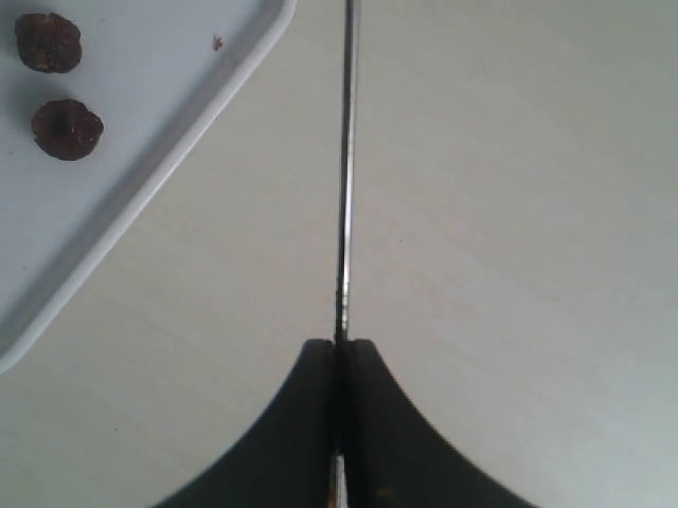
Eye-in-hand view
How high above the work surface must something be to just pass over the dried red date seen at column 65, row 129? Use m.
0.020 m
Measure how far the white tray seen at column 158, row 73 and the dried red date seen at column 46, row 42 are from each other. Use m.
0.048 m
